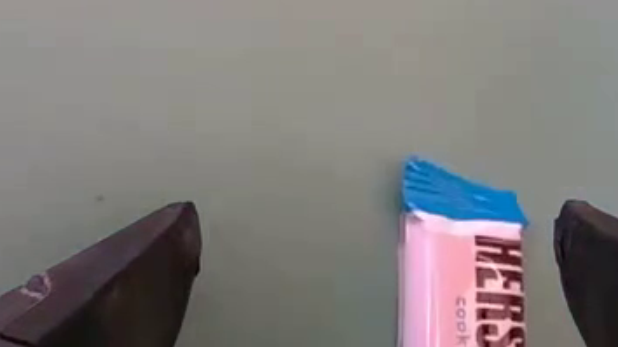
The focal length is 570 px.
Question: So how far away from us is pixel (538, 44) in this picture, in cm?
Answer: about 17.0 centimetres

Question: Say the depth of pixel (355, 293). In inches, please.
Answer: about 5.4 inches

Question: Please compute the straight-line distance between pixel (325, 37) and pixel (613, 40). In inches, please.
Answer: about 3.9 inches

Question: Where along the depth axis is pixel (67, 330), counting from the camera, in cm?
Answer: about 6.4 centimetres

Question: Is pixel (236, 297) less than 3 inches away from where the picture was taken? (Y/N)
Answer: N

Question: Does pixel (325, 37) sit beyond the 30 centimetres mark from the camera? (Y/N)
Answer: N

